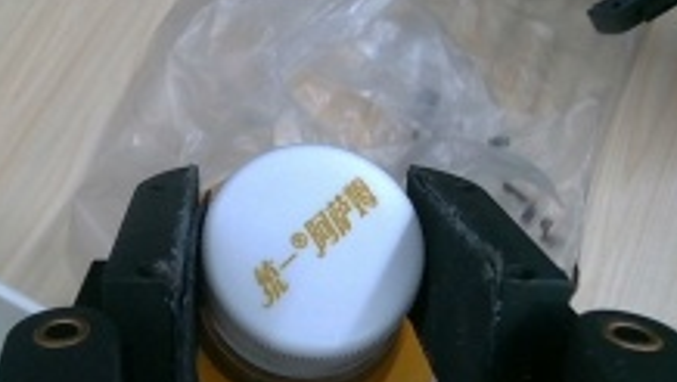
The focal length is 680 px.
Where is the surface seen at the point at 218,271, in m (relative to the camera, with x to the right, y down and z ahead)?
(-0.016, 0.011, 0.088)

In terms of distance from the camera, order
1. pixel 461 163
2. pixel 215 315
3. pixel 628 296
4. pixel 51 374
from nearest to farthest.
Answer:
pixel 51 374 < pixel 215 315 < pixel 461 163 < pixel 628 296

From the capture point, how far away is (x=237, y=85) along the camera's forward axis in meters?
0.34

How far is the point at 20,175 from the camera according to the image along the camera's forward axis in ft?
1.24

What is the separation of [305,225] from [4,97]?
369 millimetres

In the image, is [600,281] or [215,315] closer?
[215,315]

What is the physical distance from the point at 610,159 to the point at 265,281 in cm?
37.2

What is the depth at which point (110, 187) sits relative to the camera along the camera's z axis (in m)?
0.29

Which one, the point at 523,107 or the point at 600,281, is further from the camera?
the point at 523,107

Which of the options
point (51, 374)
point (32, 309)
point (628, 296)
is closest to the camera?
point (51, 374)

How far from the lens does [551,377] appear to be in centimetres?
8.0

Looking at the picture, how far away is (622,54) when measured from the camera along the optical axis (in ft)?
1.46

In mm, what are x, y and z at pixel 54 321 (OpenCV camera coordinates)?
(-30, 14, 68)

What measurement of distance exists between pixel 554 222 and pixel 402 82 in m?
0.12

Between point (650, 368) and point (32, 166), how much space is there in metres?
0.38

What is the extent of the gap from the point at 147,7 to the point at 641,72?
315 mm

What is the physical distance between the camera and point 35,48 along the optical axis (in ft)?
1.34

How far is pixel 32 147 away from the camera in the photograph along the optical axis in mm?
384

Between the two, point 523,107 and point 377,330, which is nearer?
point 377,330

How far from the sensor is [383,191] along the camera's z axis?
0.314ft

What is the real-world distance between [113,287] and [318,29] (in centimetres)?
29.7

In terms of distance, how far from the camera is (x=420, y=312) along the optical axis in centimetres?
9.8

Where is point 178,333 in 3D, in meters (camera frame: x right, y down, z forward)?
(-0.018, 0.016, 0.075)
